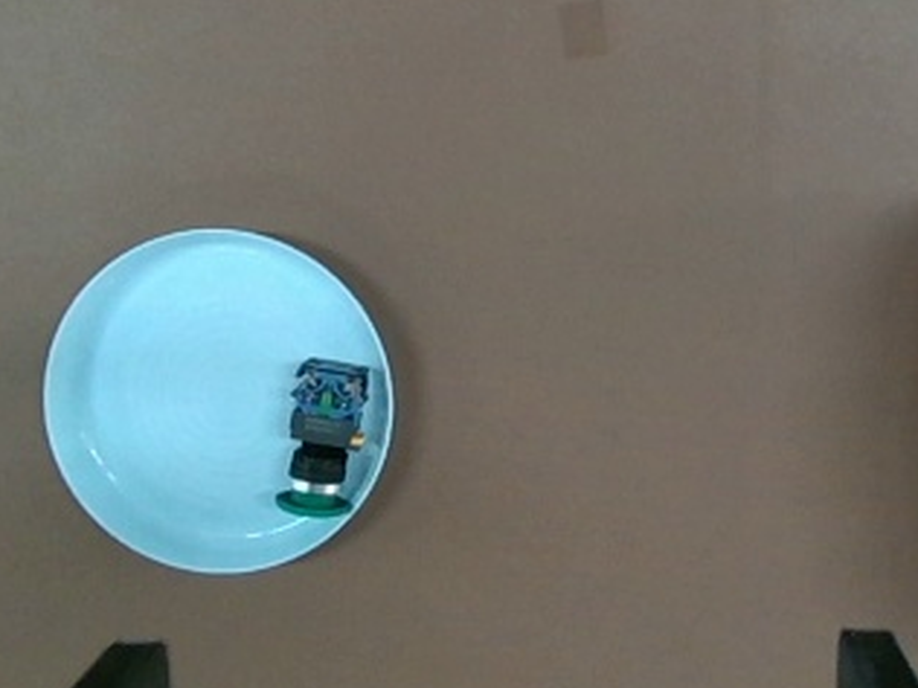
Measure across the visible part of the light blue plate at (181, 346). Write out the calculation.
Physical size ≈ 18.2 cm
Edge pixels: (219, 230), (219, 570)
Size in pixels = 570 − 230 = 340 px
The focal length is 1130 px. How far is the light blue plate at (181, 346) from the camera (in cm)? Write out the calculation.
Distance = focal length × physical size / size in pixels = 1130 × 18.2 / 340 = 60.5 cm
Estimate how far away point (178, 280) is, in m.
0.600
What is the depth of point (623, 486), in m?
0.612
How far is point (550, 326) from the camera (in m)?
0.606
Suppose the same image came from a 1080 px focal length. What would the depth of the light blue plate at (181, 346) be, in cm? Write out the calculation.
Distance = focal length × physical size / size in pixels = 1080 × 18.2 / 340 = 57.8 cm
